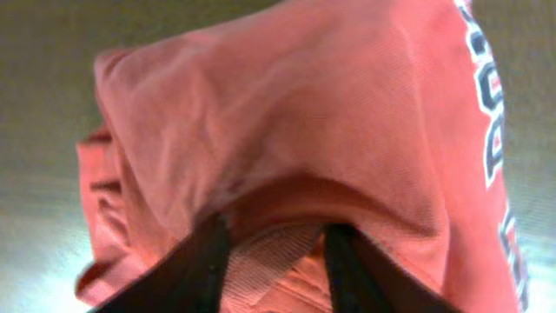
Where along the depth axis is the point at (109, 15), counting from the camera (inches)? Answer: 8 in
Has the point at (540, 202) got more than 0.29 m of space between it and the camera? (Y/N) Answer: N
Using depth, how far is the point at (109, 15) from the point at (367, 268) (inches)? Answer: 9 in
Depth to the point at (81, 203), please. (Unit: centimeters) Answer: 21 cm
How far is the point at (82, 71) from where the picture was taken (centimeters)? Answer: 20 cm
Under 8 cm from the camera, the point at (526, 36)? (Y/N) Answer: N
